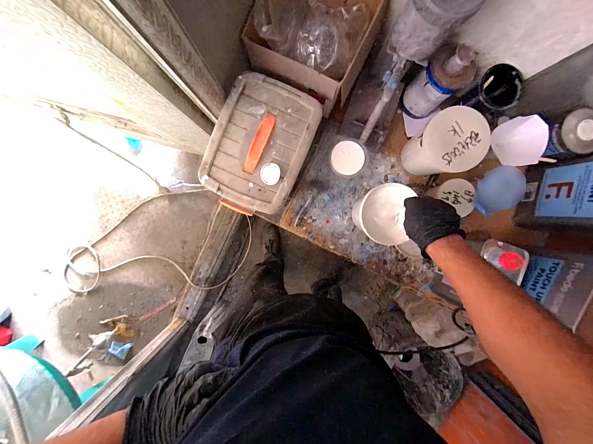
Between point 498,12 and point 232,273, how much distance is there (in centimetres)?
131.8

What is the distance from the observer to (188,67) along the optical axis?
0.389 m

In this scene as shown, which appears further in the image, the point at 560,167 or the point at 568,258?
the point at 560,167

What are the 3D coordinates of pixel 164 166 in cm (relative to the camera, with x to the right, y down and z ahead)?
(-74.0, -31.0, 139.3)

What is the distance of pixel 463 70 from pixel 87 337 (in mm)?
2025

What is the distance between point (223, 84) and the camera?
520mm

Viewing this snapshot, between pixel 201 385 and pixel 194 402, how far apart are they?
0.020 m

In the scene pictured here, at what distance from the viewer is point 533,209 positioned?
67.3 centimetres

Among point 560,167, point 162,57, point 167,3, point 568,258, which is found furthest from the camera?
point 560,167

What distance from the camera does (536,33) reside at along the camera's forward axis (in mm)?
474

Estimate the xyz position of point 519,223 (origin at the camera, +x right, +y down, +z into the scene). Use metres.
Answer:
(0.633, 0.006, 0.707)

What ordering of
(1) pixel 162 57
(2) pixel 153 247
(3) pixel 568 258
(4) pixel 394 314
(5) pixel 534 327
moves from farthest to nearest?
(2) pixel 153 247 > (4) pixel 394 314 > (3) pixel 568 258 > (1) pixel 162 57 > (5) pixel 534 327

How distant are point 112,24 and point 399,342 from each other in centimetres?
126.7

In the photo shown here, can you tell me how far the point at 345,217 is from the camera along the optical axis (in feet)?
2.327

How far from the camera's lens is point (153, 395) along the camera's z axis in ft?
1.121

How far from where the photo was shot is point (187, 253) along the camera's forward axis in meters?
1.375

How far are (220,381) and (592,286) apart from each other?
0.692 meters

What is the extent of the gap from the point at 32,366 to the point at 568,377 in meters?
1.518

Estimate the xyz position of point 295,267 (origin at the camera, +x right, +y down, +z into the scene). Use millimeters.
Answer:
(-4, 243, 1327)

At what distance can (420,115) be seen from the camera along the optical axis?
2.275 ft

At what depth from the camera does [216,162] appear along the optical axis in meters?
0.550

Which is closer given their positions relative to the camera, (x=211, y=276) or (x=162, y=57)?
(x=162, y=57)

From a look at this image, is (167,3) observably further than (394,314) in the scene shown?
No
